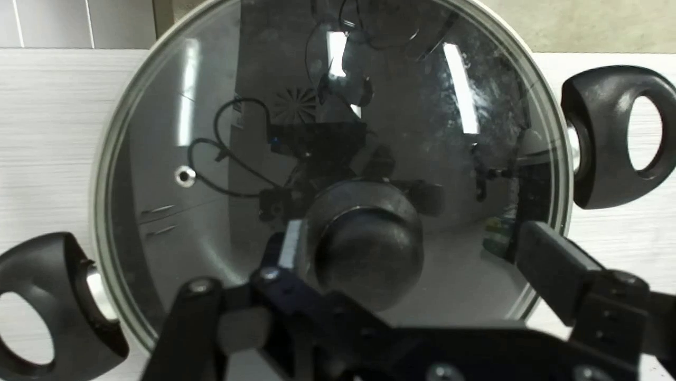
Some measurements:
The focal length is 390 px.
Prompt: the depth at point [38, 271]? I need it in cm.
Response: Looks like 19.7cm.

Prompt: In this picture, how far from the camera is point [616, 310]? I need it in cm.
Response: I'd estimate 9.5cm.

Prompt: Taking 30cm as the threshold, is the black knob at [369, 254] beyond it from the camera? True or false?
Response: false

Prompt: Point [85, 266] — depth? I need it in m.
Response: About 0.210m.

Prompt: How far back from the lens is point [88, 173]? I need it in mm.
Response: It's about 290mm away.

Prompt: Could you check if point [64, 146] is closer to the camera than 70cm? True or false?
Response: true

